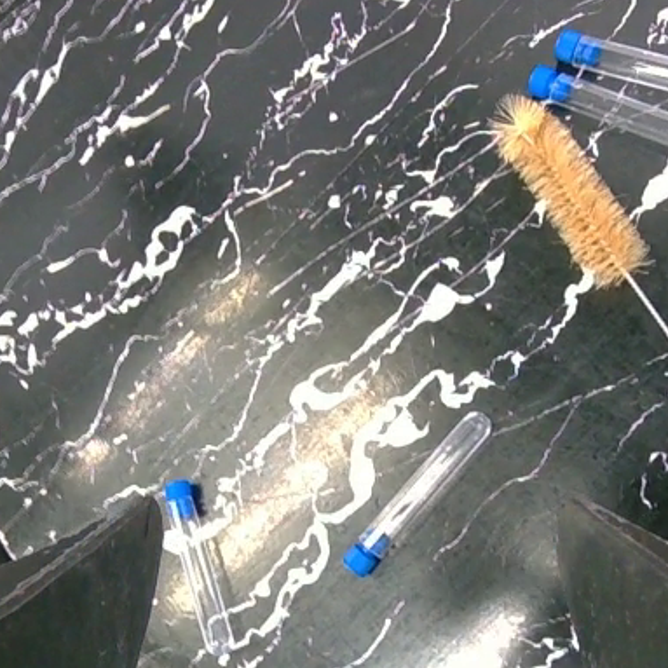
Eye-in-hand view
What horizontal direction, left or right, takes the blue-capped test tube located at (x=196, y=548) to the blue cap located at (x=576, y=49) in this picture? right
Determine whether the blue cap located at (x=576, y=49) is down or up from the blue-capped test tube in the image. up
